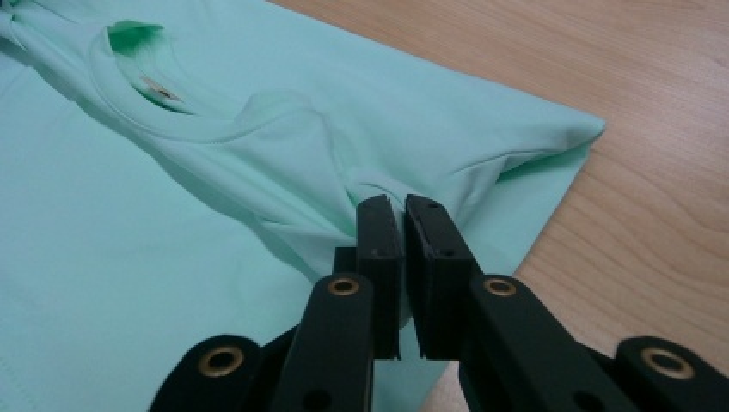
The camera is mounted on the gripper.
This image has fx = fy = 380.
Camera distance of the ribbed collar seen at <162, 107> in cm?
~18.8 centimeters
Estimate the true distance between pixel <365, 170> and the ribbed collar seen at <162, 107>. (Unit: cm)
~11.1 centimeters
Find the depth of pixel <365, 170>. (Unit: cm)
~16.1 centimeters
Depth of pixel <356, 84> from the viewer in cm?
~19.2 centimeters
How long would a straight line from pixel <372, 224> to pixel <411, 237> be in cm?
~1.0 centimeters
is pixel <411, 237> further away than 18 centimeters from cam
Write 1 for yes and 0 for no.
0
